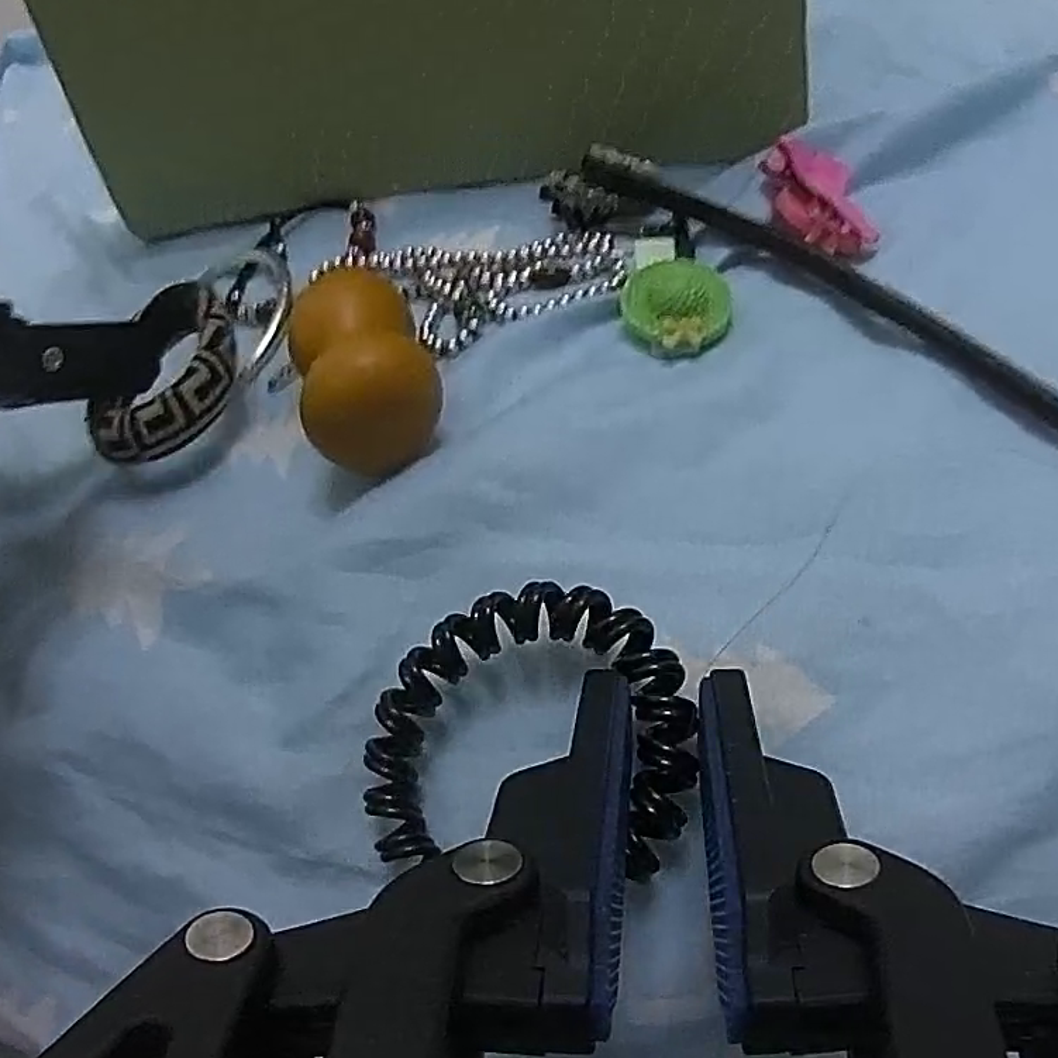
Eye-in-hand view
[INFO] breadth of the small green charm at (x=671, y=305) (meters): 0.024
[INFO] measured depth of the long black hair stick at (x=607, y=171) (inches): 8.9
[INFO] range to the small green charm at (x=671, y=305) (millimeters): 186
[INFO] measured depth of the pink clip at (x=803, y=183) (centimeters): 20.4
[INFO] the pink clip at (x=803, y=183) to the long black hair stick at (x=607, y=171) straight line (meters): 0.055
